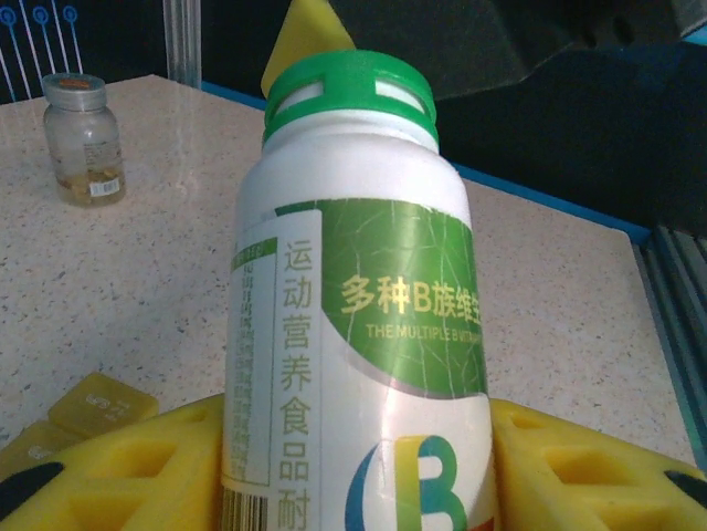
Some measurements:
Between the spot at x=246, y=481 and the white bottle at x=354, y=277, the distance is 3.3 centimeters.
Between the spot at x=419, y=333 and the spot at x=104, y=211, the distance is 36.5 centimeters.
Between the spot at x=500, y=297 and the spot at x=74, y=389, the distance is 30.3 centimeters.
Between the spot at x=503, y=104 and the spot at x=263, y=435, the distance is 57.7 centimeters.
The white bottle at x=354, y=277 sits 6.4 centimeters from the camera.
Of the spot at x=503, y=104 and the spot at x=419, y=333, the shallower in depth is the spot at x=419, y=333.
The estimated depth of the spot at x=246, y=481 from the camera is 6.2 centimeters.
